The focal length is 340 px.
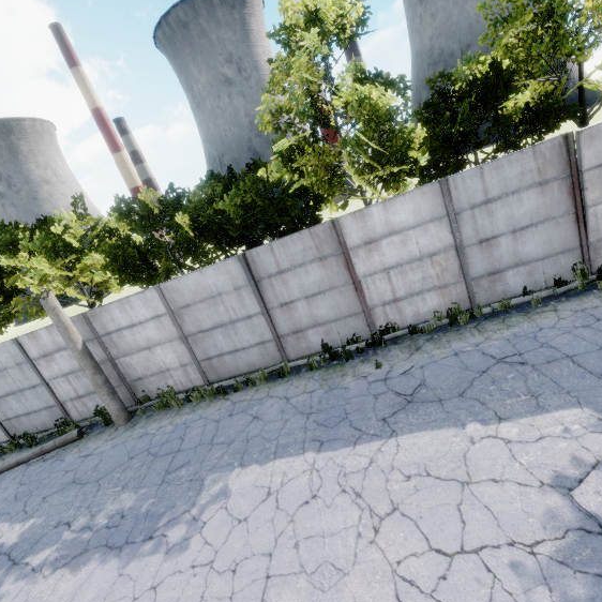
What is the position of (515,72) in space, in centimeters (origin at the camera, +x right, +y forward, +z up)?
(751, 1186, 799)

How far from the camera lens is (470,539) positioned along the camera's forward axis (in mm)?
4389

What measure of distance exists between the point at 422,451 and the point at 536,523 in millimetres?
1846

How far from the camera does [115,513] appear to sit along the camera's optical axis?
292 inches

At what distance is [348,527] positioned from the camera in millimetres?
5152

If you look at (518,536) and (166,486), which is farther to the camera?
(166,486)

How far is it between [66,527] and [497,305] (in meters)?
11.6

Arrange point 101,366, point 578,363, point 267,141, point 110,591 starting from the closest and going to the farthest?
point 110,591 < point 578,363 < point 101,366 < point 267,141

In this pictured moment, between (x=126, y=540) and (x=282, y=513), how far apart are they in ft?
10.6

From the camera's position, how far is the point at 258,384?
10355 mm

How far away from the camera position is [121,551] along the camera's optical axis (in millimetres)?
6380

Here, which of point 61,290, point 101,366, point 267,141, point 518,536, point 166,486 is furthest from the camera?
point 267,141

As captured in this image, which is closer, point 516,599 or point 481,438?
point 516,599

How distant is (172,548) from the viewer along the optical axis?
5991mm

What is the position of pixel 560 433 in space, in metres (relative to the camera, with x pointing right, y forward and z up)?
(4.00, 5.26, -2.03)

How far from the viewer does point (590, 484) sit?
441 centimetres

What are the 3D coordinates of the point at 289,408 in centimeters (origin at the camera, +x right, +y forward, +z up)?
(-27, 860, -269)

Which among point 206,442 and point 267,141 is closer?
point 206,442

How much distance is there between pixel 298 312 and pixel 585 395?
271 inches

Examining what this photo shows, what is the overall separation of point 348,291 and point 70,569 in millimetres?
8552

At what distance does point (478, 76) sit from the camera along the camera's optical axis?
1259 cm

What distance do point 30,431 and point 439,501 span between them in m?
15.2

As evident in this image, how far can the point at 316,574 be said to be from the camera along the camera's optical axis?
4.70m
